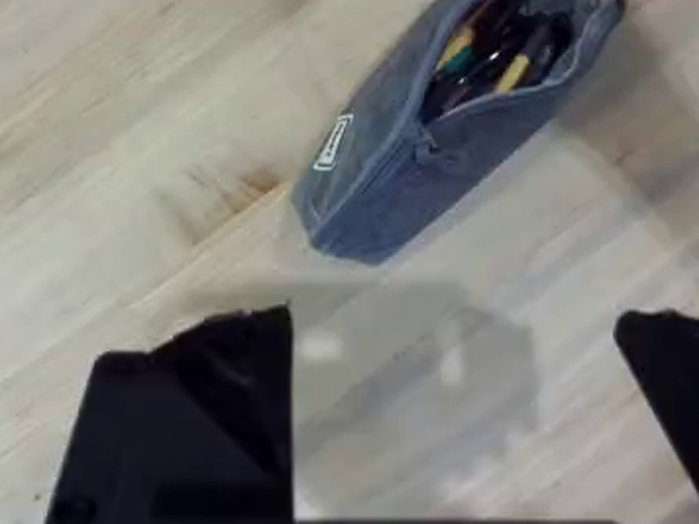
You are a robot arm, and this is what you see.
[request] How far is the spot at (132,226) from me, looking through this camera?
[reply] approx. 47.0 cm
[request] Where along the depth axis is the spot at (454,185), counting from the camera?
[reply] approx. 44.8 cm
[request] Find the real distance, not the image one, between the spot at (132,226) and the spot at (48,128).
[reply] approx. 9.0 cm
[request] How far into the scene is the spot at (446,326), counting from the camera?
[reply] approx. 47.7 cm
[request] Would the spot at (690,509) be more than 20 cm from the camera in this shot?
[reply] yes
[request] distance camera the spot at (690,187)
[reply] approx. 49.8 cm
